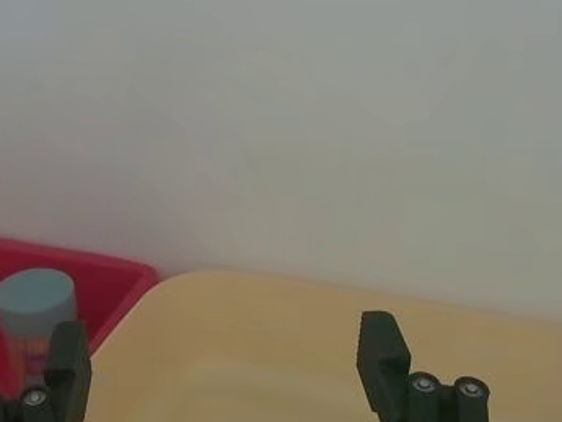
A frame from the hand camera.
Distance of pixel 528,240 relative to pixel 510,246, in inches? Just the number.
0.4
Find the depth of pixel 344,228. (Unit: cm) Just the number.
40.7
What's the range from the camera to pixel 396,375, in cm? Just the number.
16.0
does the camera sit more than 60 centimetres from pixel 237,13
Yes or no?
No.
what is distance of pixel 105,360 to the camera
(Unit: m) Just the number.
0.351
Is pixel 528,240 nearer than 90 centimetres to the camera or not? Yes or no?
Yes.
